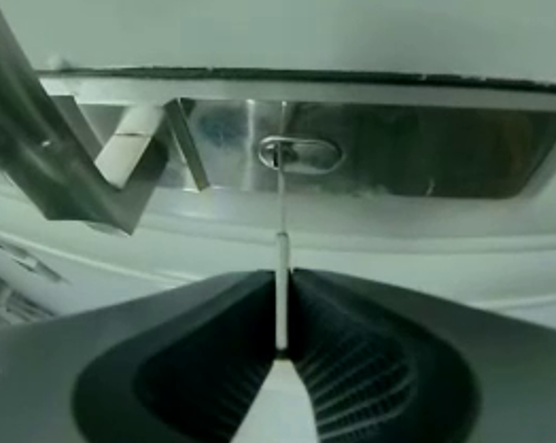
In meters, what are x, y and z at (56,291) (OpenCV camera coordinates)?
(-0.555, 0.207, 0.761)

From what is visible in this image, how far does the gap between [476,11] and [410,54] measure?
0.027m

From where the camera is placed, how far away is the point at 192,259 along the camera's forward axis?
0.272m

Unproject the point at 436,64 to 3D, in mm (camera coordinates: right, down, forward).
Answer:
(57, -53, 97)

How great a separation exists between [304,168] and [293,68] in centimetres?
4.7

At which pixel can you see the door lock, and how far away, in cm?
(300,153), 13.3 cm

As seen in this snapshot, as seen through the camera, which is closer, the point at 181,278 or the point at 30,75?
the point at 30,75

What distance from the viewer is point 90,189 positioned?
10.1cm

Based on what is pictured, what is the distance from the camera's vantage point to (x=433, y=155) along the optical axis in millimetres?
125

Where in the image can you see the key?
(281, 295)

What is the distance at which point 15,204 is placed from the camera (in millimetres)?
284

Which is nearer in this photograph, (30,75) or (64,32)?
(30,75)

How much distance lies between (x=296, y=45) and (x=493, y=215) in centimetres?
16.3

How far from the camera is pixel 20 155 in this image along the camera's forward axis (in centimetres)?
7.5

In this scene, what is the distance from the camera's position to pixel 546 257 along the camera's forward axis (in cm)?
21.9

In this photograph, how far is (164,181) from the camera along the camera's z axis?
158mm

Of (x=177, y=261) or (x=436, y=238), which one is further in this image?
(x=177, y=261)

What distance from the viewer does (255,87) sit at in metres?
0.110

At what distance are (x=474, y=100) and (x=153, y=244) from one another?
0.252 metres
